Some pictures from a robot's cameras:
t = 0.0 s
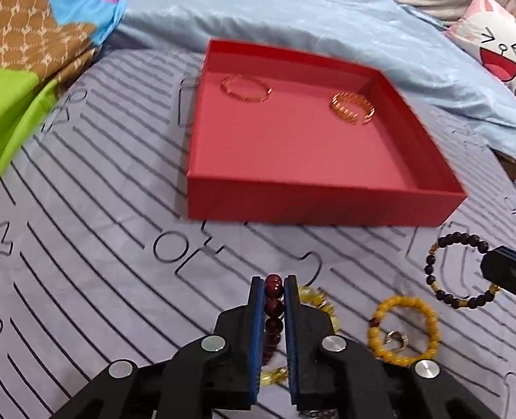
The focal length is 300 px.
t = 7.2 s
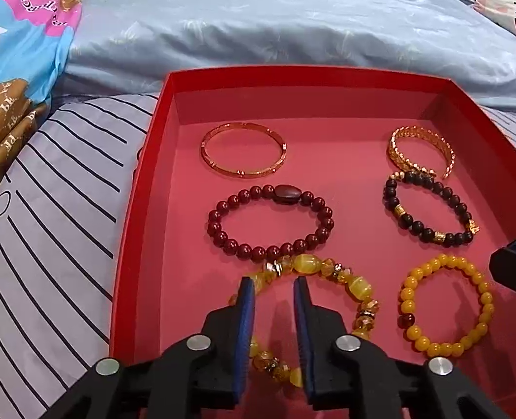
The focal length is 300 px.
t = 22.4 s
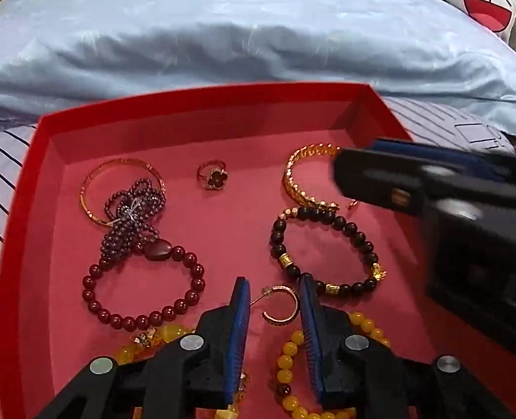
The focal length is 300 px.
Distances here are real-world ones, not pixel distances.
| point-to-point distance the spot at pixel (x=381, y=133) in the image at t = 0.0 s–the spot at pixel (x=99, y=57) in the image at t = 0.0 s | 0.460 m |
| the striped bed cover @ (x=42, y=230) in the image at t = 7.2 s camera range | 0.168 m |
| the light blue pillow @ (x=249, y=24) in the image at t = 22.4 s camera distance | 0.279 m |
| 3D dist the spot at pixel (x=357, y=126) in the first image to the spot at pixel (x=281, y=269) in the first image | 0.222 m |
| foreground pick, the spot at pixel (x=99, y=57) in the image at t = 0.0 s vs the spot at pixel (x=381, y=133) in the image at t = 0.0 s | the spot at pixel (x=381, y=133) in the image at t = 0.0 s |
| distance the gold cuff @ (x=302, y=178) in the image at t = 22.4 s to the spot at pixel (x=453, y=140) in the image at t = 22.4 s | 0.186 m |
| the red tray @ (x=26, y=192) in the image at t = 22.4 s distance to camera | 0.136 m |
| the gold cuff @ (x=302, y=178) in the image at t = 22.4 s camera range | 0.207 m |
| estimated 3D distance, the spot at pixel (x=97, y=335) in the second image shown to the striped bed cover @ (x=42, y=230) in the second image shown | 0.090 m |
